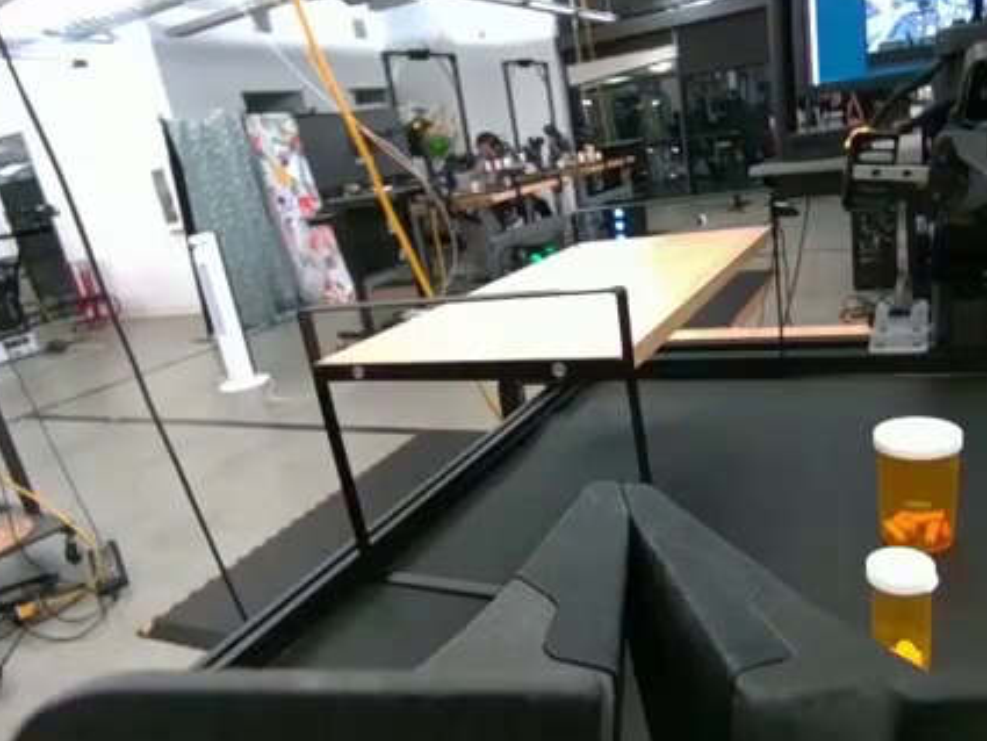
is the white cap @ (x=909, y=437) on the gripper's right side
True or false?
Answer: true
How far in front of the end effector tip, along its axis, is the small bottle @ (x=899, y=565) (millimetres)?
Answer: approximately 176 mm
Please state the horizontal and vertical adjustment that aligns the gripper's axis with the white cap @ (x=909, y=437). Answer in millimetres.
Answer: right by 189 mm and down by 108 mm
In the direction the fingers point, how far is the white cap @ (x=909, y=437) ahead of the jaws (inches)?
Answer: approximately 11.3 in
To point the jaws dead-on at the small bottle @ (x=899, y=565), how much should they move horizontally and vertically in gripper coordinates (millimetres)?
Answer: right by 137 mm and down by 119 mm
